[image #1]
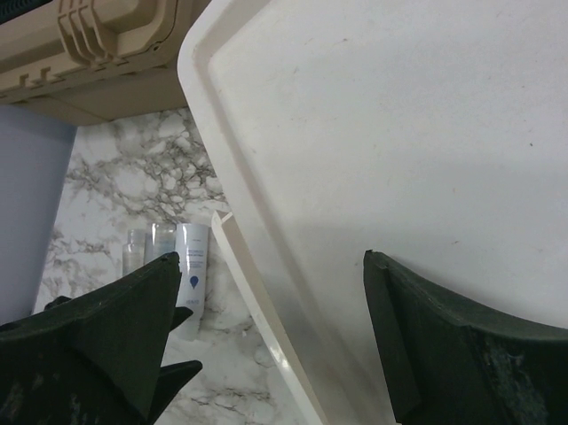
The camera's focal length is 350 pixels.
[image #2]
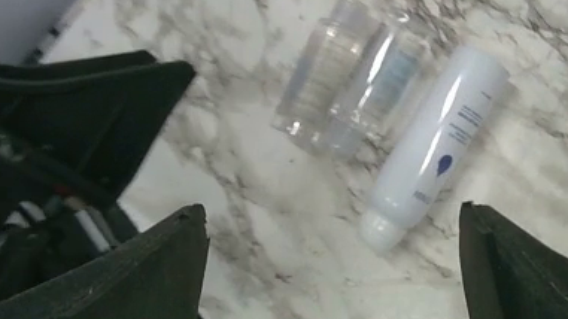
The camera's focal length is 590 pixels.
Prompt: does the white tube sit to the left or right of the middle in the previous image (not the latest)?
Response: left

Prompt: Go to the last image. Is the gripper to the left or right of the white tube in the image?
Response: left

